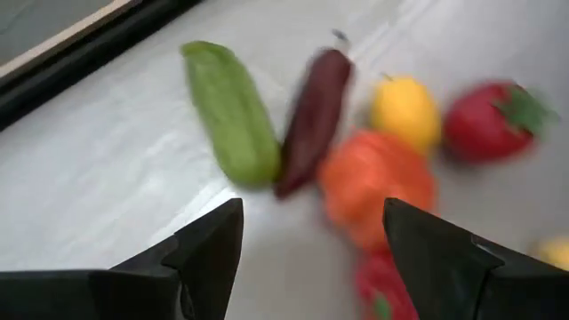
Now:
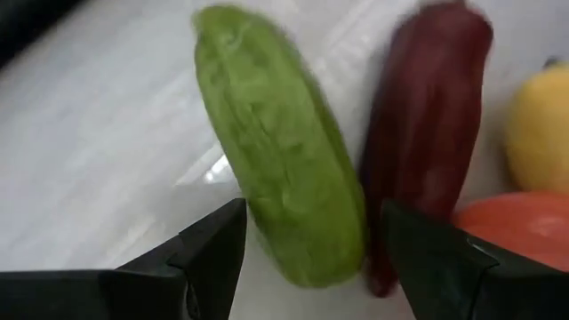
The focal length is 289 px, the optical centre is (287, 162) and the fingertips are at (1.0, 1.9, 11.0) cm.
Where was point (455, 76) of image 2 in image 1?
[336, 86]
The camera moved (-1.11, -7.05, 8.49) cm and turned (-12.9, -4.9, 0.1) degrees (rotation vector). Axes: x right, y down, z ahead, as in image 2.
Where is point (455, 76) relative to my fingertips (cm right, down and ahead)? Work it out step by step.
Same point in image 1: (336, 86)
Lens distortion: small
Corrected for the turn = (336, 86) rotated by (12.9, 4.9, -0.1) degrees = (368, 8)
Parallax in x = 368 - 455 = -87 px
Pixels from centre = 368 - 287 = 81 px
Depth = (focal length * move right - pixels from centre * move ahead) / parallax = (289 * (-1.11) - 81 * 8.49) / (-87) = (-320.79 - 687.69) / (-87) = -1008.48 / (-87) = 11.6 cm
Right of the camera = (x - centre x) * depth / focal length = (455 - 287) * 11.6 / 289 = 6.7 cm
Down from the camera = (y - centre y) * depth / focal length = (76 - 162) * 11.6 / 289 = -3.5 cm
From the fingertips = (right, down, depth) - fingertips = (6.7, -3.5, 11.6) - (1.0, 1.9, 11.0) = (5.7, -5.4, 0.6) cm
Between the fingers? no
